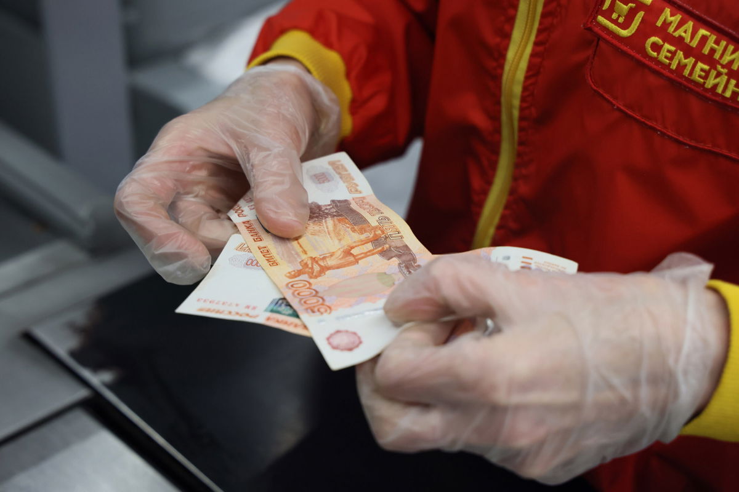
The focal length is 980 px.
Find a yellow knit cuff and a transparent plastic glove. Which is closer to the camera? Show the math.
Yellow knit cuff: at (316, 66), depth ≈ 56.9 cm
Transparent plastic glove: at (547, 363), depth ≈ 39.4 cm
Depths: 39.4 < 56.9
Closer: transparent plastic glove
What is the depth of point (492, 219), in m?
0.565
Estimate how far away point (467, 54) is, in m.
0.537
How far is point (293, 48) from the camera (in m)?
0.570
